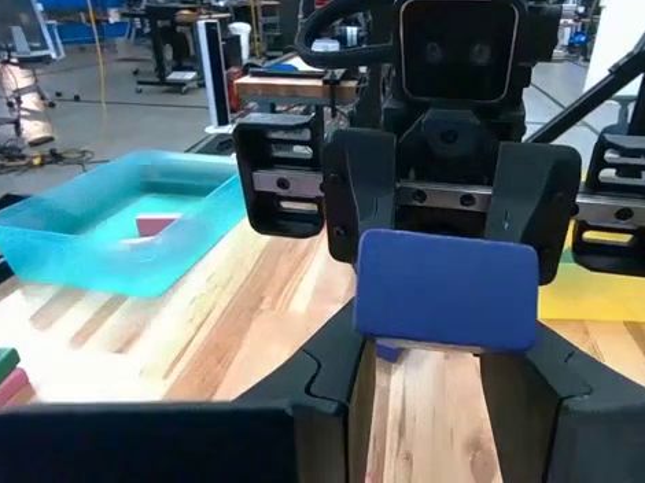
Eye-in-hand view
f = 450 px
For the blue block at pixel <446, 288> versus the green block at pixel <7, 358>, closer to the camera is the blue block.
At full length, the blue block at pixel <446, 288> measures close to 0.03 meters.
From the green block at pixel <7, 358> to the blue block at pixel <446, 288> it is 0.39 meters.
